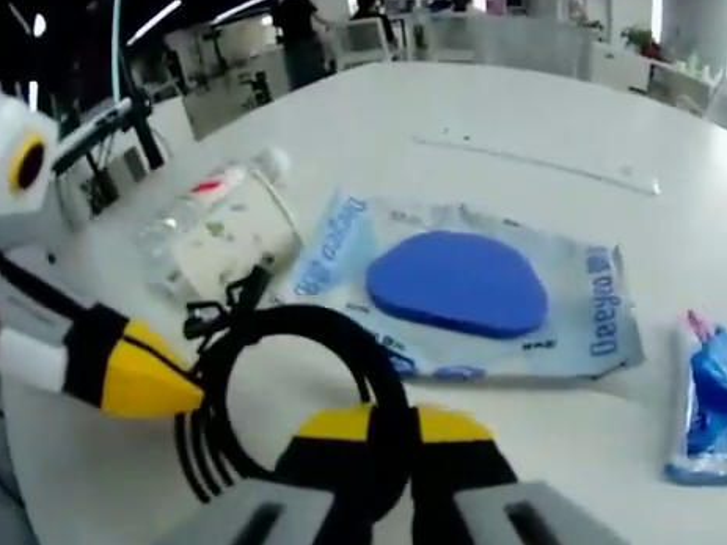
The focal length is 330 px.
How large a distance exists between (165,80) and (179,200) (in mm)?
5815

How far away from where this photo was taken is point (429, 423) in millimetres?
98

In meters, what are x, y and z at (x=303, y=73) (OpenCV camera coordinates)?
(-0.687, -2.149, 3.063)

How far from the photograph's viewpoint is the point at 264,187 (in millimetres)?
209

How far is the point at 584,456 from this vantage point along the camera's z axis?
0.113 m

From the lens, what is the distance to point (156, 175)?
1.612 feet

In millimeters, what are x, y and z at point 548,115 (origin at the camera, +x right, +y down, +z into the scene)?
(283, -244, 409)

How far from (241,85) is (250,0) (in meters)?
1.726

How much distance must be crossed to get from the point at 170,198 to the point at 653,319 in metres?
0.534

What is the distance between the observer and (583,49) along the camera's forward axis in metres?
0.733

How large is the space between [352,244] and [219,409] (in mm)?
140

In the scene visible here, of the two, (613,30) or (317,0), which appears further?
(317,0)

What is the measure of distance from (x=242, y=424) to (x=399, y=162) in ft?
0.956

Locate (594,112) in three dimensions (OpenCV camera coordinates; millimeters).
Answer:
(398, -280, 419)

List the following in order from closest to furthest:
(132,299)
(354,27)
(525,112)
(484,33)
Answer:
1. (132,299)
2. (525,112)
3. (484,33)
4. (354,27)

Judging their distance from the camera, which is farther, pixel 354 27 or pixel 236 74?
pixel 236 74

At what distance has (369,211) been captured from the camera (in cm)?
24.5

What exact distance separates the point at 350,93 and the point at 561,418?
2.209ft

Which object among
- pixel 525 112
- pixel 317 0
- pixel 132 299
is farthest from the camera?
pixel 317 0

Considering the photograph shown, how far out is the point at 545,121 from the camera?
38.8 centimetres

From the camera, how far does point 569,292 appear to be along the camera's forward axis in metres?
0.169

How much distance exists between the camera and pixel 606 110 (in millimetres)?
426

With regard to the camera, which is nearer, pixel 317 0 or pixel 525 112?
pixel 525 112
